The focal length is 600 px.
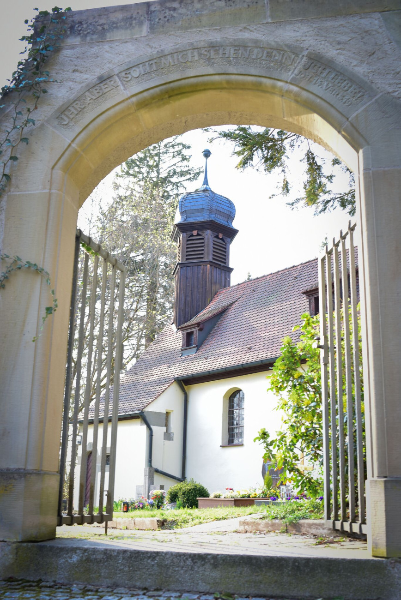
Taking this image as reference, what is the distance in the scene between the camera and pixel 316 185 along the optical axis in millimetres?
7703

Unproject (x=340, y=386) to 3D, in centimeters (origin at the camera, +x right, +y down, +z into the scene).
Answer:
(98, 60, 421)

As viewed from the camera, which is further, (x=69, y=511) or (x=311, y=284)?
(x=311, y=284)

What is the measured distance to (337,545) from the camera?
4051 millimetres

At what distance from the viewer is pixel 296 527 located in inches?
226

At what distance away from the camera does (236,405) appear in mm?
18094

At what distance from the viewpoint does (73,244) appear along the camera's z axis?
4.25m

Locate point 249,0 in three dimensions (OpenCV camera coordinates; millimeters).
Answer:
(347, -2136, 4293)

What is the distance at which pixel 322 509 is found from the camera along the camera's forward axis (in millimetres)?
6488

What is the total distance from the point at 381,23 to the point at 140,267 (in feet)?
60.2

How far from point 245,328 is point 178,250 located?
6963 millimetres

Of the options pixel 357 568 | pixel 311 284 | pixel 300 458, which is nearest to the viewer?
pixel 357 568

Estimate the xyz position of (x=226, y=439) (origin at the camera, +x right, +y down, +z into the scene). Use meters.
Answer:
(0.76, 4.14, 17.92)

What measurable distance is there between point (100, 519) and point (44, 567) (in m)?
0.89

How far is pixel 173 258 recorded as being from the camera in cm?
2577

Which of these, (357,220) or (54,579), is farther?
(357,220)

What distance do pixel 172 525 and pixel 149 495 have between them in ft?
27.1

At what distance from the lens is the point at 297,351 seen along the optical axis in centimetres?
697

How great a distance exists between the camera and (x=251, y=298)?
822 inches

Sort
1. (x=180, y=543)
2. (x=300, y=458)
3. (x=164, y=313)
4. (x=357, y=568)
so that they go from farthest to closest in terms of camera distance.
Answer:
(x=164, y=313), (x=300, y=458), (x=180, y=543), (x=357, y=568)

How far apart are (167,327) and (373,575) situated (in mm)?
21678

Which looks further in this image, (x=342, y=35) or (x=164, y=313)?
(x=164, y=313)

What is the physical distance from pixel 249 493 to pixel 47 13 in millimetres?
12258
